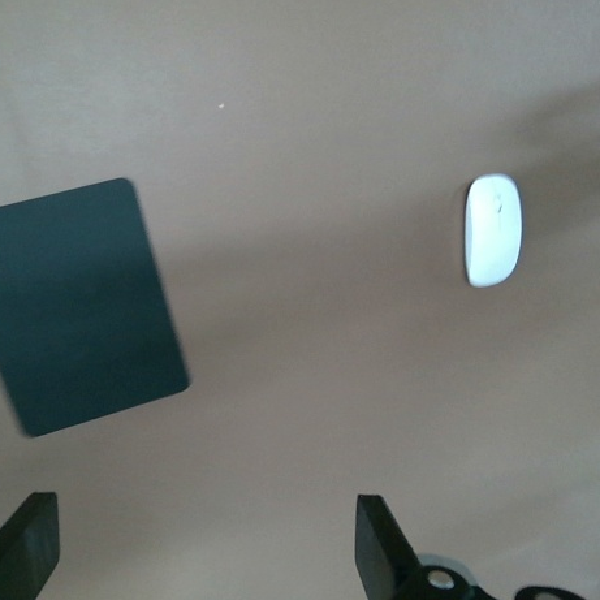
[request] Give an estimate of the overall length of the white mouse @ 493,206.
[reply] 114 mm
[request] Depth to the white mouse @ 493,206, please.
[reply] 507 mm
